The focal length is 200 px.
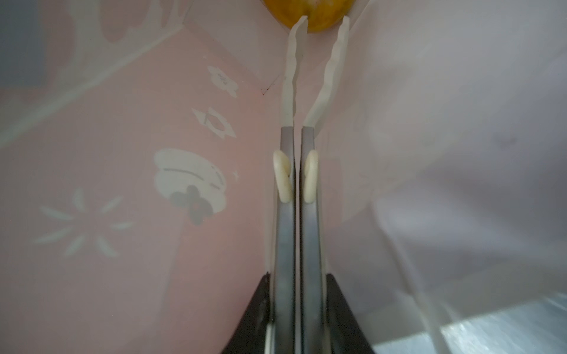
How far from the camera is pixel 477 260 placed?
0.392ft

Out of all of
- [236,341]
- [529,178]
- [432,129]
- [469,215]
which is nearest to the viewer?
[236,341]

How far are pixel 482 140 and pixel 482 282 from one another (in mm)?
79

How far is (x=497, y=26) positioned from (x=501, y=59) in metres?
0.020

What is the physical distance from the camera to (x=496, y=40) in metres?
0.118

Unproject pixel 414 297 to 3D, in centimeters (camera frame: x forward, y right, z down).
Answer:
(14.9, 8.8, 8.9)

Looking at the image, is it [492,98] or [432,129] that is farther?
[432,129]

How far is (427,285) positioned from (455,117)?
11.1 centimetres

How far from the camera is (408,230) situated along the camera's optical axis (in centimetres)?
15.7

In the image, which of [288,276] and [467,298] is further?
[467,298]

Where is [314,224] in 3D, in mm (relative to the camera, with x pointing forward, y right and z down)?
(83, 7, 21)

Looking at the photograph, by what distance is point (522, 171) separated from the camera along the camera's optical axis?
0.347 ft

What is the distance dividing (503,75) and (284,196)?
0.464ft

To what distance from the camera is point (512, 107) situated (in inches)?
4.35

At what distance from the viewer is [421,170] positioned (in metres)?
0.151

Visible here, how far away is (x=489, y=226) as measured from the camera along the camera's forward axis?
0.116 m

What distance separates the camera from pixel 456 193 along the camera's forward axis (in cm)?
13.1
